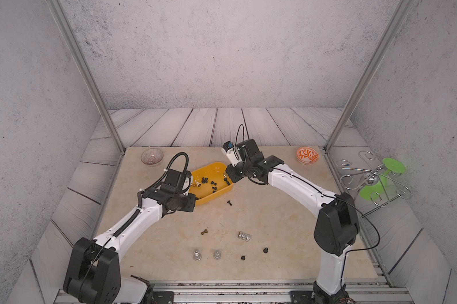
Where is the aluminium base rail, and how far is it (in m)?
(222, 303), 0.757 m
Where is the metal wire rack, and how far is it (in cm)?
(368, 174), 75.4 cm
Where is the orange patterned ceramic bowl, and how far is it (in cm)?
(307, 156), 116.3 cm
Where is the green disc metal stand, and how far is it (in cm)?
(375, 183), 74.8 cm
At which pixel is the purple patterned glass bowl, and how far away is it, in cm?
(151, 156), 116.7 cm
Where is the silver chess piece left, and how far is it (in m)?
(197, 257), 0.837 m
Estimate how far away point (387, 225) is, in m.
0.86
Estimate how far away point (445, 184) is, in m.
0.64
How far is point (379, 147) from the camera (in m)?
0.90
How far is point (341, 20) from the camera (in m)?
0.79
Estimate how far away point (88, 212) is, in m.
0.95
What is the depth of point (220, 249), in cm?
87.1
